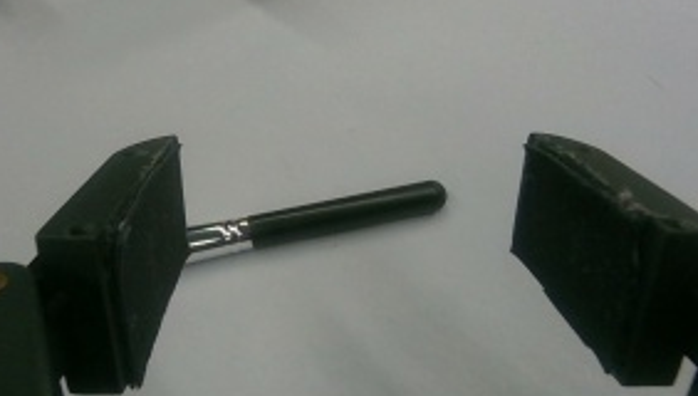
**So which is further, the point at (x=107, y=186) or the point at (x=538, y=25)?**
The point at (x=538, y=25)

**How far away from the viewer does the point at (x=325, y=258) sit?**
0.197 m

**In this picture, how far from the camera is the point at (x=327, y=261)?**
0.196 m

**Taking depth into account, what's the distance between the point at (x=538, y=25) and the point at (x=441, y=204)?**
0.128 m

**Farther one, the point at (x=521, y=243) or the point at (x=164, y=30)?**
The point at (x=164, y=30)

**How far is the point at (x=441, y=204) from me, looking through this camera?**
0.202 m

